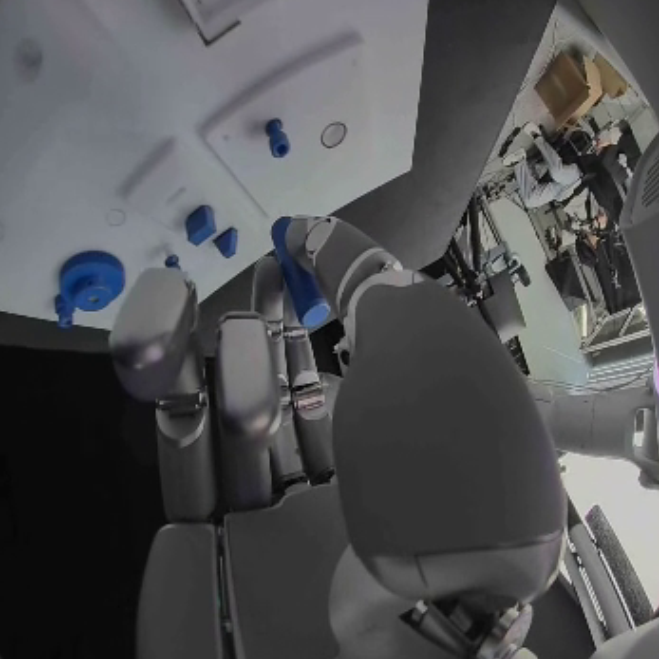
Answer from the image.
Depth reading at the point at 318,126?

roughly 0.166 meters

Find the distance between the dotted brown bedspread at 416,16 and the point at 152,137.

not in the image

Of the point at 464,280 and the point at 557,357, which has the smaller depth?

the point at 464,280

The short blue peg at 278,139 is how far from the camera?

roughly 0.144 meters

